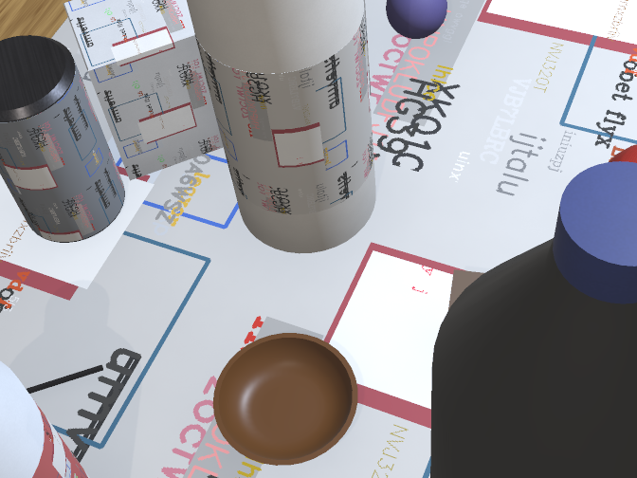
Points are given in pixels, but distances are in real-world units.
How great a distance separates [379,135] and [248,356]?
0.188 m

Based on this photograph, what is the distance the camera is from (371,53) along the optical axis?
0.704 m

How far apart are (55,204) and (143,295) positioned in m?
0.076

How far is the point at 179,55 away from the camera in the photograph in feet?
1.932

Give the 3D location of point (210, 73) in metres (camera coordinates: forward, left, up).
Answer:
(0.509, 0.055, 0.085)

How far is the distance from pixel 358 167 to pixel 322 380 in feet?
0.403

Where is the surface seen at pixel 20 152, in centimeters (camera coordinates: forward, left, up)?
(55.3, 16.7, 4.8)

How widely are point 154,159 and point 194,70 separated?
75mm

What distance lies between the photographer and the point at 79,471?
457 mm

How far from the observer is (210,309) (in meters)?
0.592

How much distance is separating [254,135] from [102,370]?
166mm

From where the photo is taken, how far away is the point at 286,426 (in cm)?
53.9

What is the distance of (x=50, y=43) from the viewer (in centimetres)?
55.9

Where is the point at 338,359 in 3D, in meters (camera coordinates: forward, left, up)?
(0.544, -0.011, -0.066)

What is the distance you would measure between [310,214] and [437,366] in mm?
291

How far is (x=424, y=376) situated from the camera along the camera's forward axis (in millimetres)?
554

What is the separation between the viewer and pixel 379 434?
1.760 feet

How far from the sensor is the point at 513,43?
0.697m
